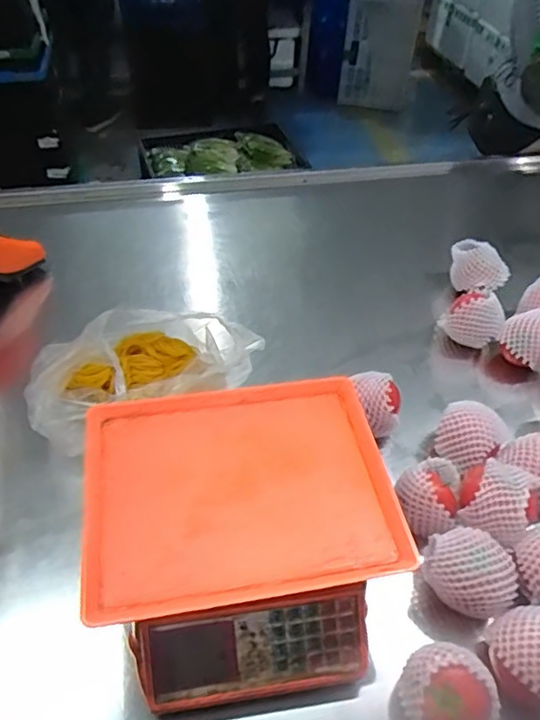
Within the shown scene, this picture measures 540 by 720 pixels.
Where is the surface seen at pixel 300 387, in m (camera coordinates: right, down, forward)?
(0.035, 0.032, 0.665)

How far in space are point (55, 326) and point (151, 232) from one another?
0.258m

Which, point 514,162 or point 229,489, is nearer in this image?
point 229,489

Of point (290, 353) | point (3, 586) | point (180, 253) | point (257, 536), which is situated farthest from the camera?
point (180, 253)

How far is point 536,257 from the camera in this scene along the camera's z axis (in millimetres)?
1103

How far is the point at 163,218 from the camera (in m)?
1.133

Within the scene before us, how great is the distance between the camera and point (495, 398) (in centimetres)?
85.4

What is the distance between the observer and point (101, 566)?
51.9 centimetres

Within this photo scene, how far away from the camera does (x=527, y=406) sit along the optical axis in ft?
2.808

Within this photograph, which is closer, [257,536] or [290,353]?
[257,536]

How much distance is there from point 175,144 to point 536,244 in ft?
5.320

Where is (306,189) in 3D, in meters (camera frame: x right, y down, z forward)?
(0.076, -0.357, 1.206)

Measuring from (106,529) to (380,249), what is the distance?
2.466 feet

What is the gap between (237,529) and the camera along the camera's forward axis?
0.542 meters

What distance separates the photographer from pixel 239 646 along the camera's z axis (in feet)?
1.735

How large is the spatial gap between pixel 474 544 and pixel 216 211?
81.9 cm

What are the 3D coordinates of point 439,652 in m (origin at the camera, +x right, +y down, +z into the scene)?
(0.155, 0.266, 0.524)

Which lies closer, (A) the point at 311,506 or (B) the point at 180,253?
(A) the point at 311,506

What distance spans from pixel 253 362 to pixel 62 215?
1.740ft

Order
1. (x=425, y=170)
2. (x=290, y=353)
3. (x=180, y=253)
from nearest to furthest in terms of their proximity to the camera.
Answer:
(x=290, y=353) < (x=180, y=253) < (x=425, y=170)

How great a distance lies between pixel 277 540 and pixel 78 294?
59.8cm

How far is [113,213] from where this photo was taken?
112.5cm

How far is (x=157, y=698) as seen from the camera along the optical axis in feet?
1.700
